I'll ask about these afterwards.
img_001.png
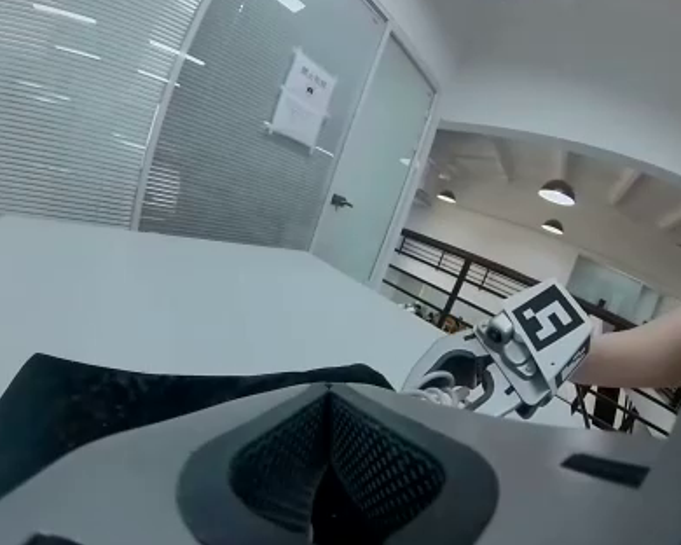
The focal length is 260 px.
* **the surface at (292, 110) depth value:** 4.2 ft
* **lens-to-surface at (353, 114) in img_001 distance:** 5.2 ft
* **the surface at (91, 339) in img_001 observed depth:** 0.8 ft
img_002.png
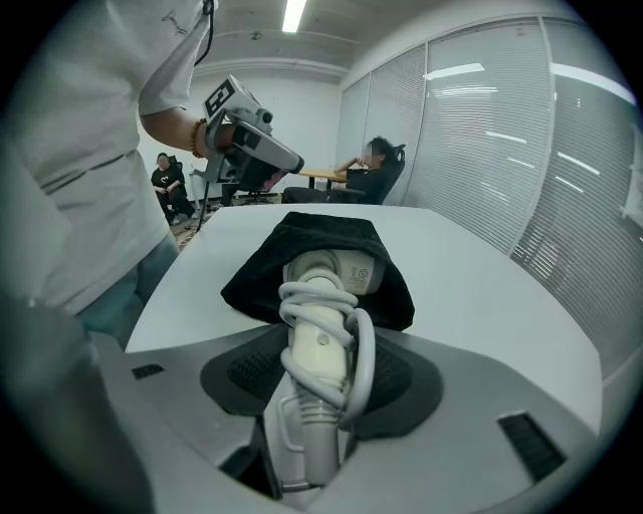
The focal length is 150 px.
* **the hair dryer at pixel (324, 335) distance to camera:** 0.3 ft
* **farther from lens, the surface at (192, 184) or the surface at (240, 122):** the surface at (192, 184)
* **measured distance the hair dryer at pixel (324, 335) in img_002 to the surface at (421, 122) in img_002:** 6.1 ft
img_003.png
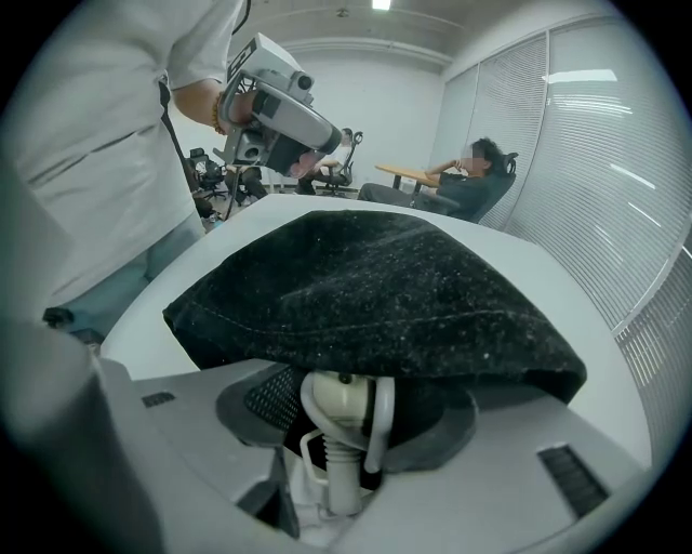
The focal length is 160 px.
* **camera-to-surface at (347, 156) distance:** 7.1 ft
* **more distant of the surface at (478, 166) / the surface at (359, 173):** the surface at (359, 173)
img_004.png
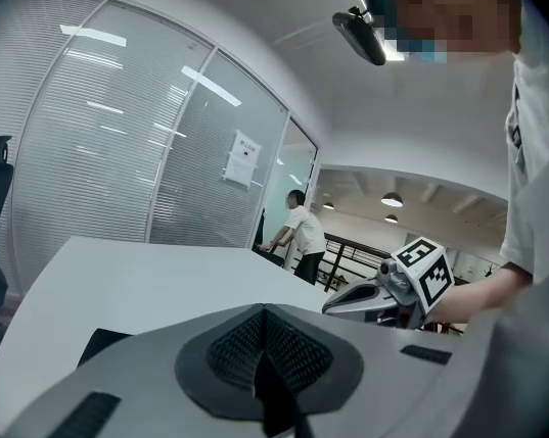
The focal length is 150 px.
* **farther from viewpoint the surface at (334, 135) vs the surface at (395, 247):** the surface at (395, 247)
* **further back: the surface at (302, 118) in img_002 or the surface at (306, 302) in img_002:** the surface at (302, 118) in img_002
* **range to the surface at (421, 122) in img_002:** 3.5 ft
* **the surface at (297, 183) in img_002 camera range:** 9.8 ft
